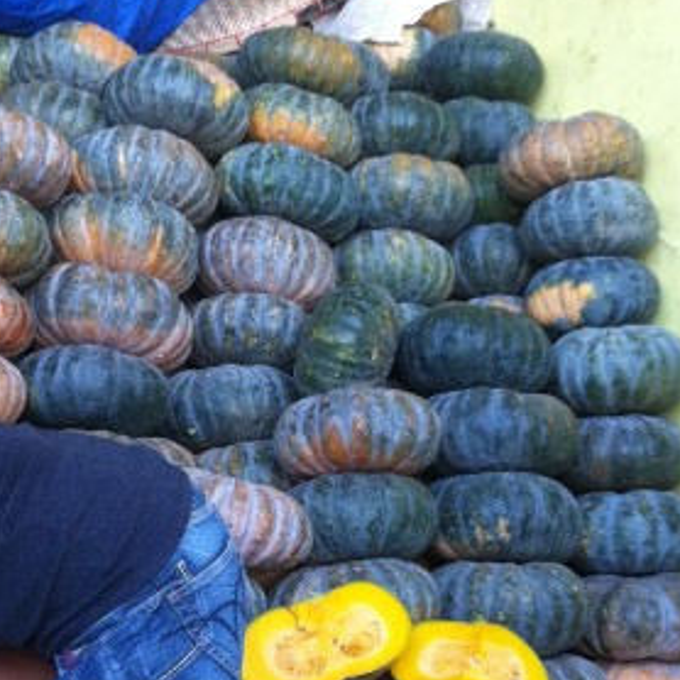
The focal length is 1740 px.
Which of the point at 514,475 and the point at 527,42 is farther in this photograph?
the point at 527,42

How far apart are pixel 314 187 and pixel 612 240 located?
3.08 ft

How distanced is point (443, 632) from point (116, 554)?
1.72 meters

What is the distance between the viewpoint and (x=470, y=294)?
564 centimetres

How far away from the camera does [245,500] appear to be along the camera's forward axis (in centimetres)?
435

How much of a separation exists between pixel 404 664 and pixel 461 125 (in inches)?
91.1

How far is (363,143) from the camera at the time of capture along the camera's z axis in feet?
19.2

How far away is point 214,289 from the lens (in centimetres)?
534

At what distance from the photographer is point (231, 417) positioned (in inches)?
194

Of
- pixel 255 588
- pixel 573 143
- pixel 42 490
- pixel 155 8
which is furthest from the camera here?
pixel 155 8

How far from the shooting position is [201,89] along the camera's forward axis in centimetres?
543

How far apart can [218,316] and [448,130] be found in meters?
1.23

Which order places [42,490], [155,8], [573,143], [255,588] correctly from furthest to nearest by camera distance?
[155,8] → [573,143] → [255,588] → [42,490]

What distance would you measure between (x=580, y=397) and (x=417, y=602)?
3.33 ft

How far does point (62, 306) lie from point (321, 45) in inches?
59.7

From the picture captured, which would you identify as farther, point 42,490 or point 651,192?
point 651,192

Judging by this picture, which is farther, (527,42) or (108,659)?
(527,42)

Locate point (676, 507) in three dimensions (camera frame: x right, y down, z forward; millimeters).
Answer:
(953, 475, 4886)

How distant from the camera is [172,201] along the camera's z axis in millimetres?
5285

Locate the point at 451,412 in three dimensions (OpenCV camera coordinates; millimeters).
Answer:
(315, 205, 4903)

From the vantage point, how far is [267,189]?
213 inches

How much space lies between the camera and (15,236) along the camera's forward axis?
4789mm

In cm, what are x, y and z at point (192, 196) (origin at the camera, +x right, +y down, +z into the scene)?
(-45, -43, 533)
